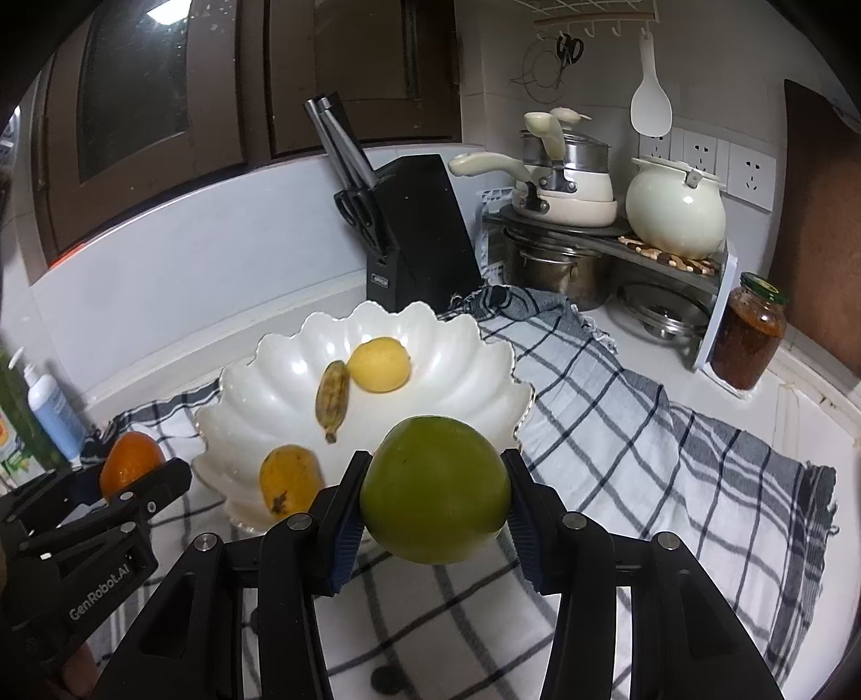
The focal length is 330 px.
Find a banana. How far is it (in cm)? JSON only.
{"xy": [332, 392], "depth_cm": 31.0}
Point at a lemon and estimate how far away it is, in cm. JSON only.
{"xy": [378, 364], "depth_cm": 31.8}
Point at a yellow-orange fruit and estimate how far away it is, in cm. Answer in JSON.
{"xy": [289, 478], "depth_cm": 21.1}
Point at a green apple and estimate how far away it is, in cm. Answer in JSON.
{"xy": [435, 489], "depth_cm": 8.4}
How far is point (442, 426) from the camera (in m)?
0.098
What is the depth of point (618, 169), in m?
0.456
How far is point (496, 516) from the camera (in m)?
0.088
